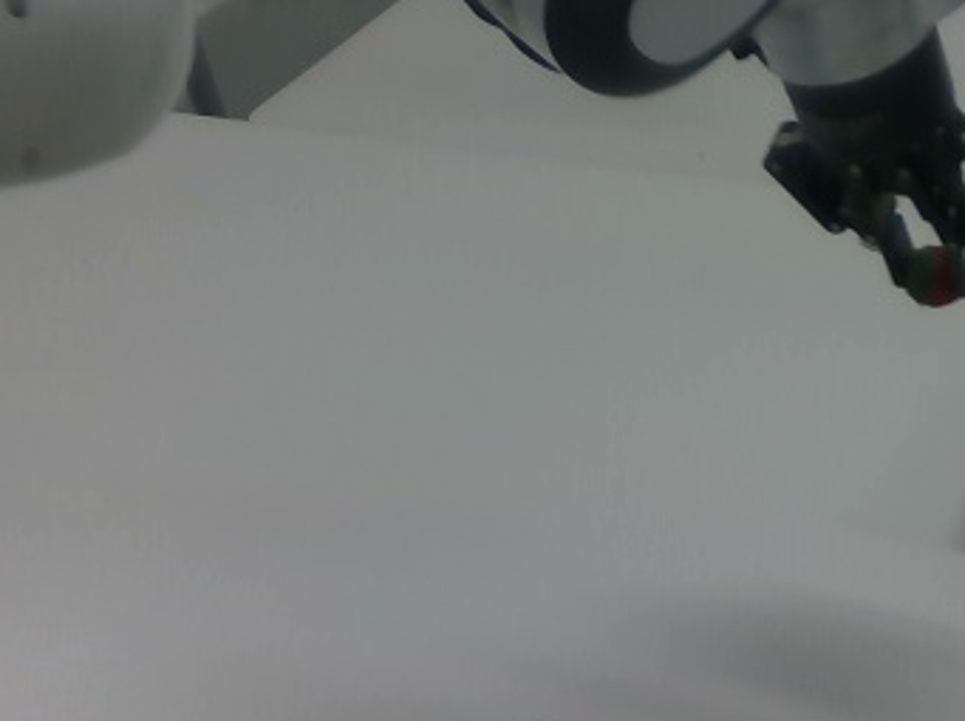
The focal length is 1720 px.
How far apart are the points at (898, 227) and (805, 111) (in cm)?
12.9
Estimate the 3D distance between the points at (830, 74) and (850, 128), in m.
0.041
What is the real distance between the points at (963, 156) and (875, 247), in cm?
10.1
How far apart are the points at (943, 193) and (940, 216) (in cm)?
1.6
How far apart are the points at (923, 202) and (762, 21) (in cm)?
14.6
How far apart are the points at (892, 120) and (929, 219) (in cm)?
8.3
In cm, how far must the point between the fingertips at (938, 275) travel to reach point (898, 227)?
3.6
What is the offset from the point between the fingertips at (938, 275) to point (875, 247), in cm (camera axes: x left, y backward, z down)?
3.4, 1.0, -1.5
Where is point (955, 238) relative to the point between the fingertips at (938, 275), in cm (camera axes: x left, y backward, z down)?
0.0, 5.2, -1.8
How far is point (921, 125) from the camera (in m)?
0.776
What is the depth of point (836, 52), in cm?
72.9
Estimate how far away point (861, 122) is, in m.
0.767
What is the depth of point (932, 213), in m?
0.828
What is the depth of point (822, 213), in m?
0.873
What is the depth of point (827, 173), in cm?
87.1
